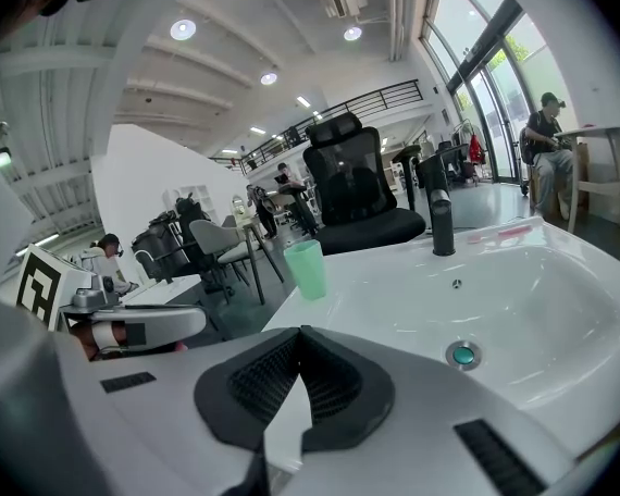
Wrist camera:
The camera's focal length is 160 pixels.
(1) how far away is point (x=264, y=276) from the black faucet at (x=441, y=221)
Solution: In the real scene, the black faucet at (x=441, y=221) and point (x=264, y=276) are separated by 1782 mm, point to point.
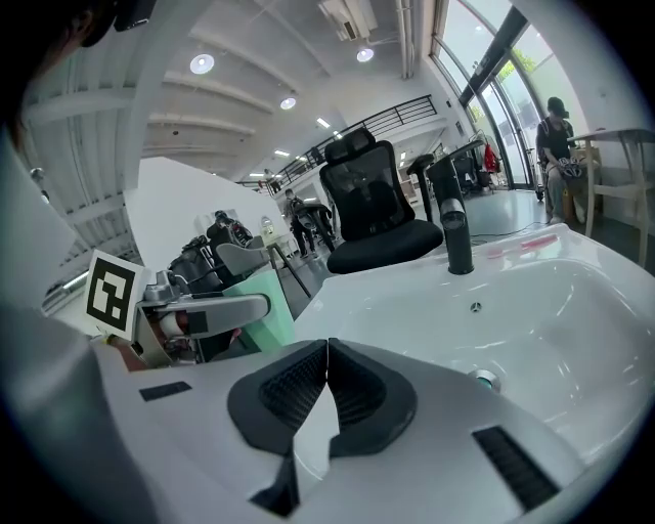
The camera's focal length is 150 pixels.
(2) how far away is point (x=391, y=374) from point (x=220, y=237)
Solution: In the real scene, point (x=220, y=237) and point (x=391, y=374) are separated by 1943 mm, point to point.
